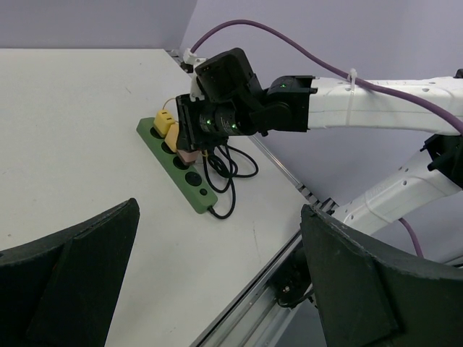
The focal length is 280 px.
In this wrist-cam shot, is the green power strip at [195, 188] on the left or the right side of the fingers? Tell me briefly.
Left, as far as I can tell.
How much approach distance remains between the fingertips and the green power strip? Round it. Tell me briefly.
Roughly 26 centimetres.
